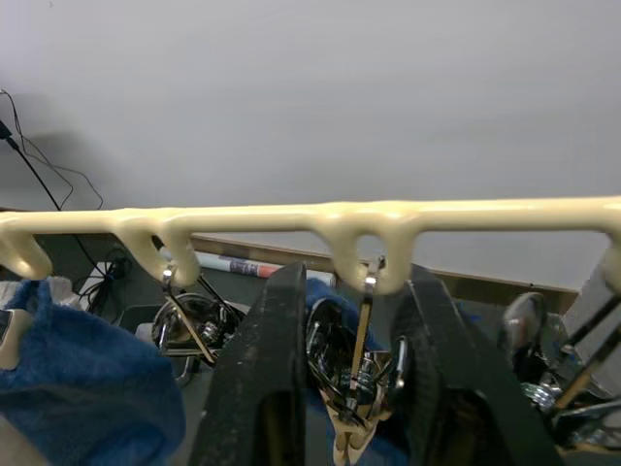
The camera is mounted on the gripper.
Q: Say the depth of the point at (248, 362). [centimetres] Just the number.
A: 6.3
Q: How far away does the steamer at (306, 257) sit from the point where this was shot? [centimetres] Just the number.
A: can't see any steamer
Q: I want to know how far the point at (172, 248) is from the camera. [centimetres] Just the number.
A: 9.3
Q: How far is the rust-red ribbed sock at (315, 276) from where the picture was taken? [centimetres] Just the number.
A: rust-red ribbed sock not visible
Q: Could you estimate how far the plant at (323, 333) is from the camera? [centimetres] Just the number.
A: plant not visible
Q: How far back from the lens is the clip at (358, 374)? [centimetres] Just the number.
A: 10.1
